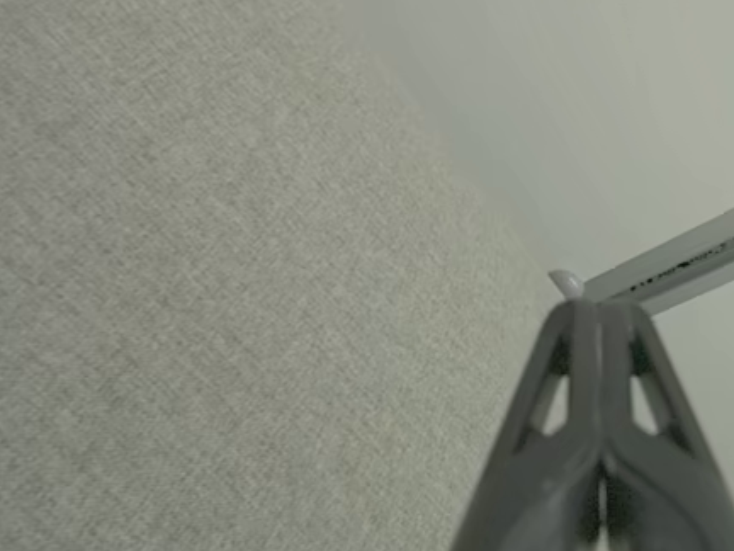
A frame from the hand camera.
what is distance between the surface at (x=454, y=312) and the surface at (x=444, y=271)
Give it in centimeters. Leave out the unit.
2.0
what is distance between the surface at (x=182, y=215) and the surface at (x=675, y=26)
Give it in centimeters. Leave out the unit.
58.1
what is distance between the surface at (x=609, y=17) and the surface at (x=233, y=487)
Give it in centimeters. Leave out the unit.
61.6
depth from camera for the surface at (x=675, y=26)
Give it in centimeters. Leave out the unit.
69.1
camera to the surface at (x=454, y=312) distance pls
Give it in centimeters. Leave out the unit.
33.1
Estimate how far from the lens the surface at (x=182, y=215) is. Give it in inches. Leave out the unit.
9.7
